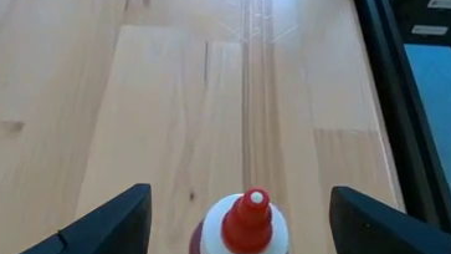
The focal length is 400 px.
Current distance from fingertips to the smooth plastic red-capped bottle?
1.4 cm
